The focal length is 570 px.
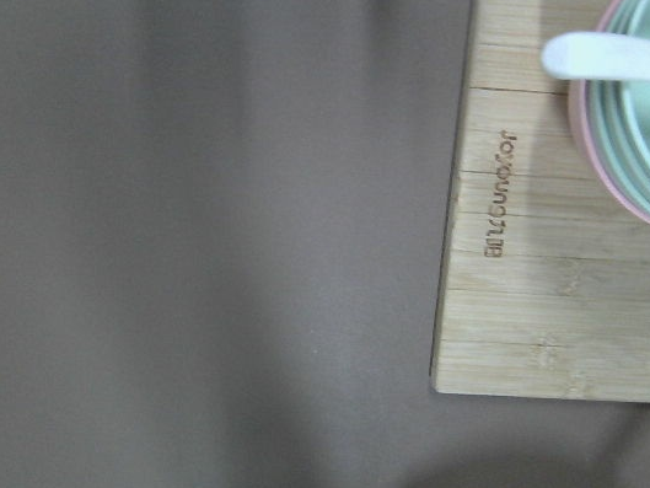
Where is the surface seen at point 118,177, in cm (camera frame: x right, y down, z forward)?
(-11.7, -3.8, 32.4)

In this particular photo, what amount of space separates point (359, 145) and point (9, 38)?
0.658ft

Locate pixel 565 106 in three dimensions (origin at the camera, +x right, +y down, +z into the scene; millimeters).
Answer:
(131, -75, 305)

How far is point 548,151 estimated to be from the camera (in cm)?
31.0

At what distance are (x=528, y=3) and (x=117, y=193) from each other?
0.249m

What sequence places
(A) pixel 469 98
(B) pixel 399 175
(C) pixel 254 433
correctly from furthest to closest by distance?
(C) pixel 254 433 → (B) pixel 399 175 → (A) pixel 469 98

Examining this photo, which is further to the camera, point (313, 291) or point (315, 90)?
point (313, 291)

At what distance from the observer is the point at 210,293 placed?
13.27 inches

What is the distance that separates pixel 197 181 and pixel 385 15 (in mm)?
139

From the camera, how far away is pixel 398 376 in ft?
1.143

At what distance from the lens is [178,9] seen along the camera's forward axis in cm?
30.7

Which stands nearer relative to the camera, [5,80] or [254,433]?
[5,80]

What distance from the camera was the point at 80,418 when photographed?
351mm

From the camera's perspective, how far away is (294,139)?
1.051 ft

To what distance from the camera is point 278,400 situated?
1.150 ft

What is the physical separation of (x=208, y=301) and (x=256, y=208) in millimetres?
63

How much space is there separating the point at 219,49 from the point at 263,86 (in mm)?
31

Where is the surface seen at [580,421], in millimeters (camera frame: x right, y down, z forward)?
(160, 111, 356)

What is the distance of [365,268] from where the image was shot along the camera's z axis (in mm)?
335

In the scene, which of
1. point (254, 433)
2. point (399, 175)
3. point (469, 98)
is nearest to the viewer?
point (469, 98)

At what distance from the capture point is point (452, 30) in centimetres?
31.0

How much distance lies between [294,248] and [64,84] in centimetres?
15.7

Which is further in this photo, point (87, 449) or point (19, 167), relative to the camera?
point (87, 449)
